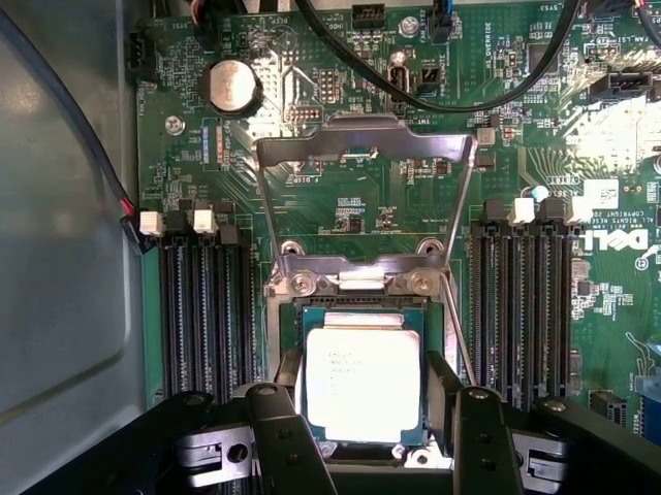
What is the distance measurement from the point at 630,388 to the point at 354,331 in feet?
0.37

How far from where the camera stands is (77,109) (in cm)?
13.0

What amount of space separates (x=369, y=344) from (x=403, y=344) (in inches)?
0.49

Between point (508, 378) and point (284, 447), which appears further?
point (508, 378)

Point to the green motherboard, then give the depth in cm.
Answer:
(311, 186), 16.4 cm

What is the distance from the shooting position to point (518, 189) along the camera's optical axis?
15.9 centimetres

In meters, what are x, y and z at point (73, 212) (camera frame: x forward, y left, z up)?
(0.131, 0.083, 0.013)

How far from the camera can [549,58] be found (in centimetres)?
14.3

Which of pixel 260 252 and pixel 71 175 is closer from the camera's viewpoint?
pixel 71 175

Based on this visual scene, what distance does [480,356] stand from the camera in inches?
6.33

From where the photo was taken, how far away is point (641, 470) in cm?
7.4

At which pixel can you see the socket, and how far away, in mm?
(287, 308), 164 mm

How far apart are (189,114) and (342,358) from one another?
11.5 cm

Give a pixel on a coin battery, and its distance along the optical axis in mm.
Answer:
(231, 87), 159 mm

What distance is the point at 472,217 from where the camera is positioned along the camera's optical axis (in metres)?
0.16

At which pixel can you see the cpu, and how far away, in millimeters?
(363, 386), 152 millimeters

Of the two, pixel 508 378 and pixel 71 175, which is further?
pixel 508 378

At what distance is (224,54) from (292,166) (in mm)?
53

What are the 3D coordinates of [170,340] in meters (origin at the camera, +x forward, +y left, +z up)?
(0.167, 0.065, -0.037)

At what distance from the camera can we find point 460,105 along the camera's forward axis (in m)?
0.16

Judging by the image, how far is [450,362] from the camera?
16.1 cm
